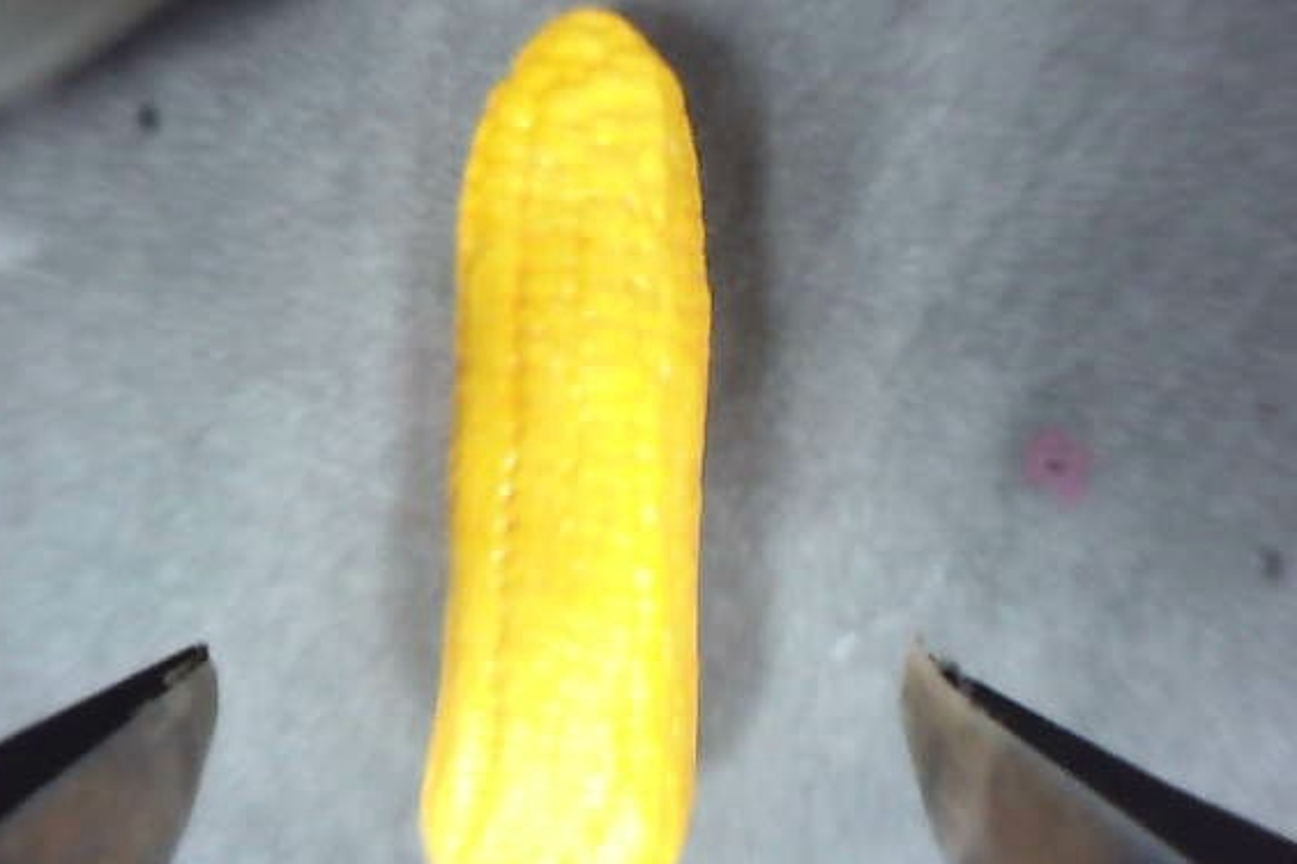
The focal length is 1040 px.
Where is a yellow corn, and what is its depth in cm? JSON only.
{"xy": [556, 793], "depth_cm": 13.9}
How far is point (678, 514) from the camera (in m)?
0.144
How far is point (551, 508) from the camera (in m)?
0.140
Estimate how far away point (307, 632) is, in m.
0.185
